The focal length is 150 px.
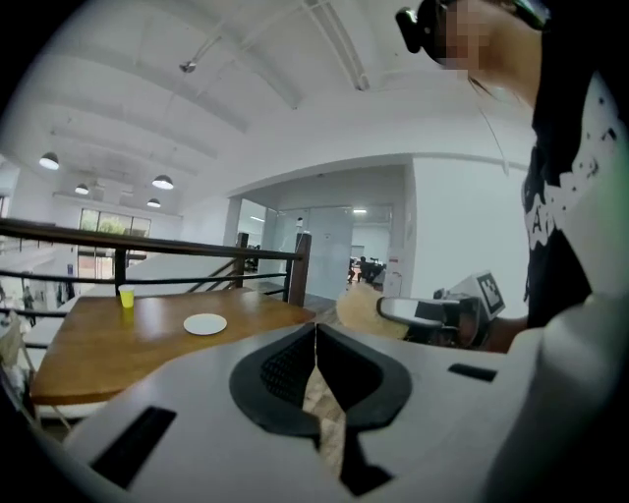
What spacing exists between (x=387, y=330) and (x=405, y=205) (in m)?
3.49

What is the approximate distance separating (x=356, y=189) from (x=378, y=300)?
370.9cm

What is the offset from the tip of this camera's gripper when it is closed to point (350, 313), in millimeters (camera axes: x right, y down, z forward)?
(38, 28, 67)

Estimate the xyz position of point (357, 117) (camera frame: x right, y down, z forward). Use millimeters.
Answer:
(580, -1800, 1564)

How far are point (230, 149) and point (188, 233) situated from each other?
11.326ft

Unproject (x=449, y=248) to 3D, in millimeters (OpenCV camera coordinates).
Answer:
(1256, -19, 1095)

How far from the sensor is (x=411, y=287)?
1248 mm

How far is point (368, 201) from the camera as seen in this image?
331.7 centimetres

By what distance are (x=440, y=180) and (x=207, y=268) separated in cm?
336.9

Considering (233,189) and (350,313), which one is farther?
(233,189)

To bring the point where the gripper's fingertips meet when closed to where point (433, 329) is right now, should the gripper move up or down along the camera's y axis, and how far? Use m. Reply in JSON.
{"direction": "down", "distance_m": 0.041}

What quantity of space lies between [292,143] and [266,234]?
2908 millimetres

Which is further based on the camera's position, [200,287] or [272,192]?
[272,192]

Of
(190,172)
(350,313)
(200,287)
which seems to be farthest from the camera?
(190,172)

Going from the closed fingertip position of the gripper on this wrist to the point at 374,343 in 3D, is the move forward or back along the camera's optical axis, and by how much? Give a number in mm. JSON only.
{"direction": "back", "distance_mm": 33}

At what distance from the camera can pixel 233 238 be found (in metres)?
3.48

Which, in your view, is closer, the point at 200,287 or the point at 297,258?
the point at 297,258

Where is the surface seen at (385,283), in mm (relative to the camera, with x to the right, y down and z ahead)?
(1289, 603, 2490)

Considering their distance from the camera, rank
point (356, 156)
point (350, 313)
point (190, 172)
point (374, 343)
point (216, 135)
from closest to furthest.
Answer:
point (374, 343), point (350, 313), point (356, 156), point (216, 135), point (190, 172)

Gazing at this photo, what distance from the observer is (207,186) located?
11.633ft

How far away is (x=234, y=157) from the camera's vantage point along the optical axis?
292.6 cm

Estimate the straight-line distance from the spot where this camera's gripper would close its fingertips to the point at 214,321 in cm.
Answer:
58.0

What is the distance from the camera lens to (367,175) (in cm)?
327.9

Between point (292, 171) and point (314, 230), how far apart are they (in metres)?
2.20

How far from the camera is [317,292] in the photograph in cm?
391.4

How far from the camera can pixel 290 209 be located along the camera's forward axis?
4.48 meters

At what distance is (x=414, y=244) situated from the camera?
1.34m
